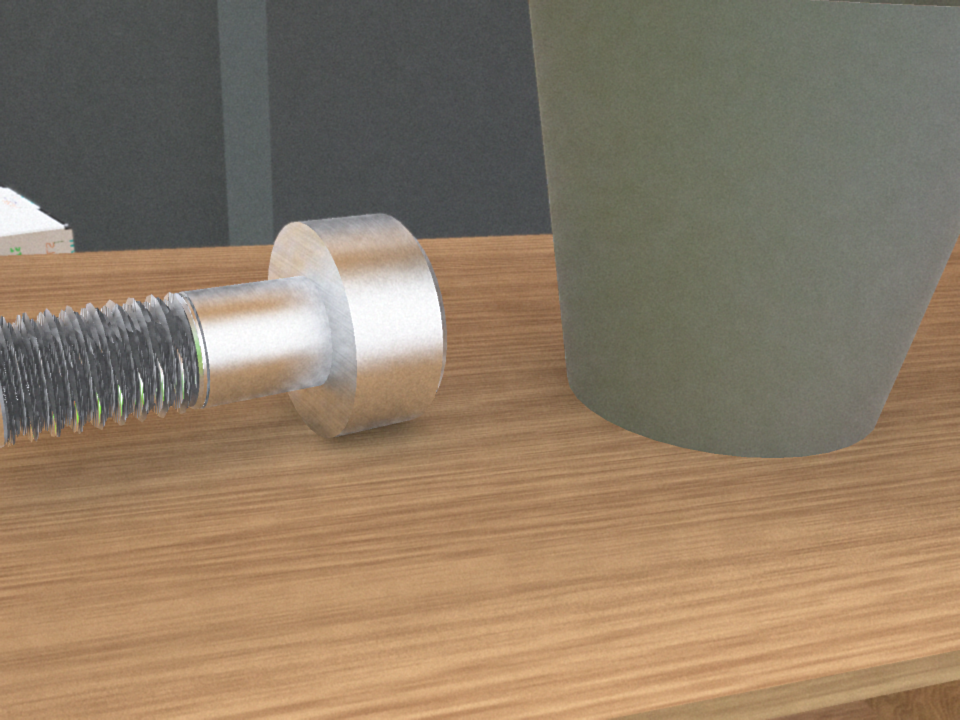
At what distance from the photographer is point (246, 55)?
114.2cm

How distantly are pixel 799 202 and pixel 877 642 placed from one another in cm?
6.5

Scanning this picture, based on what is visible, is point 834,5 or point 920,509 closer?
point 834,5

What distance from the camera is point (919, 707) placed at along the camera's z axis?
0.40 metres

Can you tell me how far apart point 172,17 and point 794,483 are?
2.87 m

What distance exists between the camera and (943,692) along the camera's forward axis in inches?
15.06

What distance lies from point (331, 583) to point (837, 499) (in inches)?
3.35

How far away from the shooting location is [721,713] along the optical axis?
120 mm

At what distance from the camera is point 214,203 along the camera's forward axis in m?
2.88

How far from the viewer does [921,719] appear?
39.5 centimetres

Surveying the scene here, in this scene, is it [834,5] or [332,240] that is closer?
[834,5]

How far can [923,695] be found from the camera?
39.3 centimetres

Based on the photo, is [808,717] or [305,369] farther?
[808,717]

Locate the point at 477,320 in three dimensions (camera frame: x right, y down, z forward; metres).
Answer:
(-0.001, -0.009, 0.238)

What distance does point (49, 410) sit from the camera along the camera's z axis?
0.484 ft

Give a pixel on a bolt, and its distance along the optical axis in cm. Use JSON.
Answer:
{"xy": [246, 341], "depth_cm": 15.8}

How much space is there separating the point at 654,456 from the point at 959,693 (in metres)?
0.27

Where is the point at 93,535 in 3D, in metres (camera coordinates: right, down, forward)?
(-0.056, 0.026, 0.145)
